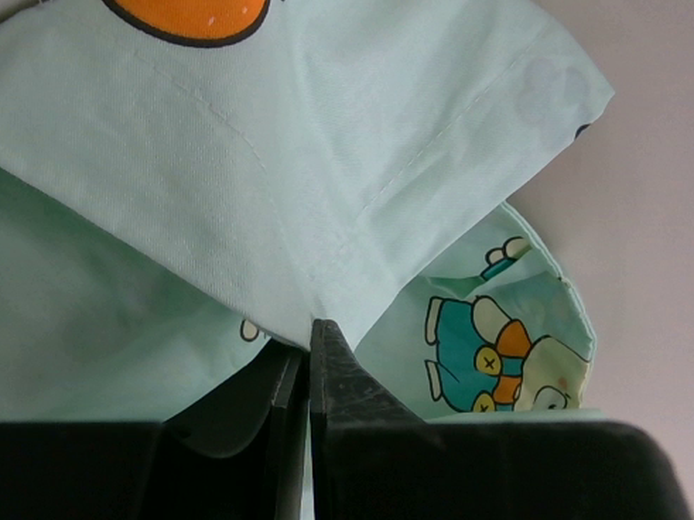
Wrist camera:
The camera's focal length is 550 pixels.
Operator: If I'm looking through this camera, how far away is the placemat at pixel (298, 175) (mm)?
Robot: 136 mm
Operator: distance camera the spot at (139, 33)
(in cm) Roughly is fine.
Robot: 12 cm
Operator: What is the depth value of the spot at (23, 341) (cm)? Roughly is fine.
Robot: 12 cm
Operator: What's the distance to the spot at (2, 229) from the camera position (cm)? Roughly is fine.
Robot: 12 cm
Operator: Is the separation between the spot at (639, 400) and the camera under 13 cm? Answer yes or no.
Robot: No
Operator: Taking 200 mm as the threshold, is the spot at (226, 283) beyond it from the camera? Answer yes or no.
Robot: No
